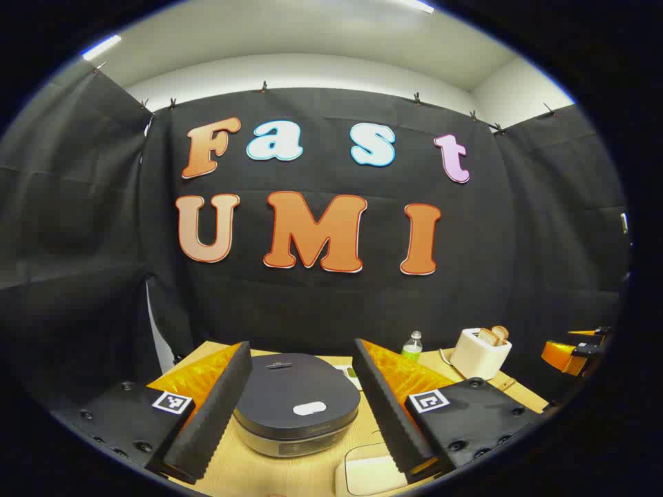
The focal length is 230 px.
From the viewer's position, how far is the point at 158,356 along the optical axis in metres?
0.802

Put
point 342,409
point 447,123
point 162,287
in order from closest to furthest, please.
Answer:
point 342,409
point 447,123
point 162,287

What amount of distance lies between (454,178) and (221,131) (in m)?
1.035

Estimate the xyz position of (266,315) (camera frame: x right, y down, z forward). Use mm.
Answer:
(-256, 309, 820)

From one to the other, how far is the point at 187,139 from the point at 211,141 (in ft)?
0.530

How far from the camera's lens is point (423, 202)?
0.788m

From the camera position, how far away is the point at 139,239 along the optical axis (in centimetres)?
77.5

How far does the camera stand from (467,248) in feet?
2.572

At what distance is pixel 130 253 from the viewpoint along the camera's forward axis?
0.699 meters

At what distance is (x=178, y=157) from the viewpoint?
0.784 m

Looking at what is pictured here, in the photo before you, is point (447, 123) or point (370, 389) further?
point (447, 123)

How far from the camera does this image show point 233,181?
79.3cm

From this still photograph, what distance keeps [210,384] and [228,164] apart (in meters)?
0.934

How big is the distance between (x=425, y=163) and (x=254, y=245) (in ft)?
2.543

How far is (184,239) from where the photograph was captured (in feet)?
2.673

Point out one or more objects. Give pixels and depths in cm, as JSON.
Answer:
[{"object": "dark grey rice cooker", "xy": [296, 403], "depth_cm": 27.0}]

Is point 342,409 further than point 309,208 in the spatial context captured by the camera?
No

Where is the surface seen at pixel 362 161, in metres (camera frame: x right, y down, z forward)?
(0.128, -0.376, 0.787)
